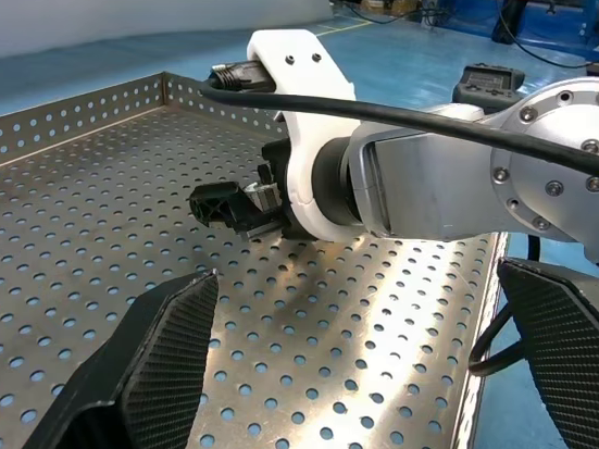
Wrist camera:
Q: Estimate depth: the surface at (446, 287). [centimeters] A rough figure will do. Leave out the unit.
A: 29
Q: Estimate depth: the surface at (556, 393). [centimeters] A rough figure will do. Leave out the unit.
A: 8
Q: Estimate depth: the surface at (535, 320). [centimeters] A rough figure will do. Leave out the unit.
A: 9
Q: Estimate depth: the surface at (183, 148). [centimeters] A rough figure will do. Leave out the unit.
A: 42
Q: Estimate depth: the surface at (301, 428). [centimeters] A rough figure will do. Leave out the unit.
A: 20
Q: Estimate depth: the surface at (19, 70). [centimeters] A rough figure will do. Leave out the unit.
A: 55
